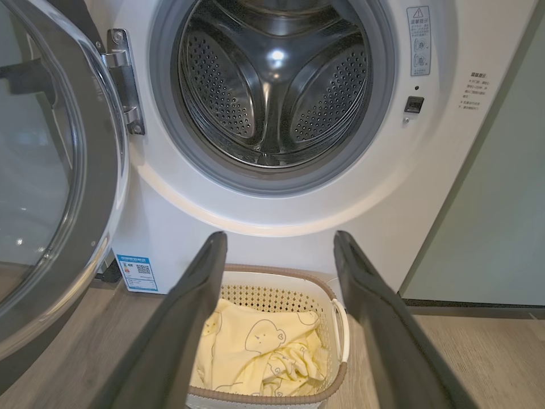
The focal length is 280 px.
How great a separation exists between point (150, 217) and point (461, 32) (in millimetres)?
531

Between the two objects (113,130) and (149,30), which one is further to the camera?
(149,30)

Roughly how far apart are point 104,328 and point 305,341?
1.408 feet

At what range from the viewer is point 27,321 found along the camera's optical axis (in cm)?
22.0

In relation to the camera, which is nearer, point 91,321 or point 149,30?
point 149,30

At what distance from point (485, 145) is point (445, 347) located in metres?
0.46

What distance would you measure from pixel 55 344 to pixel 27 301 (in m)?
0.43

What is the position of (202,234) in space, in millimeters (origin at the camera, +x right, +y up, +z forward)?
(-128, -56, 518)

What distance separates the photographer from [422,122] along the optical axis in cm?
38.4

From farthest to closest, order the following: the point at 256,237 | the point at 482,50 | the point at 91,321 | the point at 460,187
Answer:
the point at 91,321
the point at 256,237
the point at 460,187
the point at 482,50

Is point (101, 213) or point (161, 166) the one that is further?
point (161, 166)

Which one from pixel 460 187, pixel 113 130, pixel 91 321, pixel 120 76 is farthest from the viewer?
pixel 91 321

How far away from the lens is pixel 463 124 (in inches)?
14.49

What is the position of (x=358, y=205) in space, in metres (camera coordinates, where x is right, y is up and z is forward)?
(0.146, -0.002, 0.470)

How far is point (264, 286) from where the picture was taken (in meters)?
0.57

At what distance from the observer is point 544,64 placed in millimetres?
317

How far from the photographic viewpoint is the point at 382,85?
1.191 ft

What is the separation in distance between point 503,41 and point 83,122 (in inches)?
18.86

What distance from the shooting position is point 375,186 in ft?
1.48

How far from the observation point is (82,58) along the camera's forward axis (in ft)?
0.73

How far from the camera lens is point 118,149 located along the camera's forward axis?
0.27 metres

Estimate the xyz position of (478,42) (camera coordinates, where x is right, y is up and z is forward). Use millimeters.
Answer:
(245, 193, 309)

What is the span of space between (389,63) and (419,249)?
33.4cm
